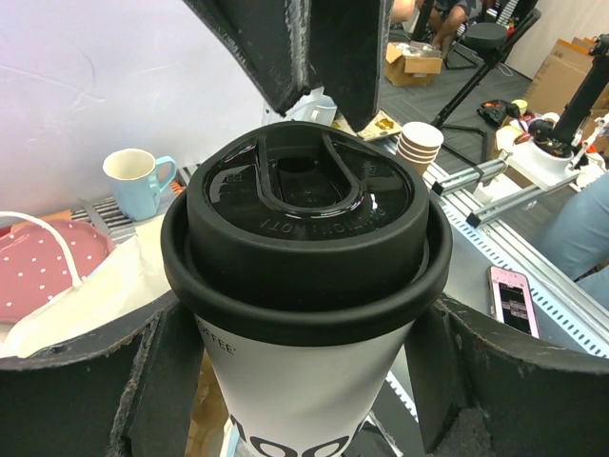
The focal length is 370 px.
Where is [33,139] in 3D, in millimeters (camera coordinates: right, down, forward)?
(-450, -147, 601)

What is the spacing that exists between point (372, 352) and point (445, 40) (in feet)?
12.266

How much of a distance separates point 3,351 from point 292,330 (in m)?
0.278

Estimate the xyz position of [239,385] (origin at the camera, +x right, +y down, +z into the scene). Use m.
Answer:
(-0.022, 0.049, 0.117)

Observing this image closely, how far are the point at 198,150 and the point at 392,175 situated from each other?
29.32 inches

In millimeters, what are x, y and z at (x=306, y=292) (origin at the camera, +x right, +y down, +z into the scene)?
(-1, 15, 87)

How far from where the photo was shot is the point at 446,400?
9.4 cm

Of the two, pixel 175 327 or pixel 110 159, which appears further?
pixel 110 159

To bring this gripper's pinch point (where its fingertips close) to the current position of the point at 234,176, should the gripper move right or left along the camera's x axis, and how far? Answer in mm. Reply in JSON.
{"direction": "left", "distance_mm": 21}

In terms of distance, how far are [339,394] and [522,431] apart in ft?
0.196

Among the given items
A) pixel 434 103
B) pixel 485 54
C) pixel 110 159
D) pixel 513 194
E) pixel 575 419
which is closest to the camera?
pixel 575 419

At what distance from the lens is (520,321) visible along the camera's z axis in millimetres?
640

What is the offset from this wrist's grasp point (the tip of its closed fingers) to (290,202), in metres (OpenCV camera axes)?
(-0.004, -0.027, -0.040)

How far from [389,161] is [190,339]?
0.085m

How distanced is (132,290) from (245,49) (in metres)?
0.317

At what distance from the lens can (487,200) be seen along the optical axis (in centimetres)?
88.3

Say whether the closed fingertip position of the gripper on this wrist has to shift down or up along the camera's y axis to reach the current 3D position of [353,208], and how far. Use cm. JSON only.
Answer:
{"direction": "up", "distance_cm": 2.4}

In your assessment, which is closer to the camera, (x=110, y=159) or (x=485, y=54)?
(x=110, y=159)

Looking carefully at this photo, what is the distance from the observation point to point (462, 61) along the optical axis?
3.654 m

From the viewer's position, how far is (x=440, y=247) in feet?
0.342

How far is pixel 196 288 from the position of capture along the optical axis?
0.300 ft

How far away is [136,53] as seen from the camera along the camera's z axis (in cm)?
59.9

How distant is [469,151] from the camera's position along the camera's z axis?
259.2cm

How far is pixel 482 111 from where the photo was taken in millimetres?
2950

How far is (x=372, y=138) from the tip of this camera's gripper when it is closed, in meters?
0.859

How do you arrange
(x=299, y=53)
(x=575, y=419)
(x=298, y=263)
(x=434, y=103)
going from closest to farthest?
(x=575, y=419) < (x=298, y=263) < (x=299, y=53) < (x=434, y=103)
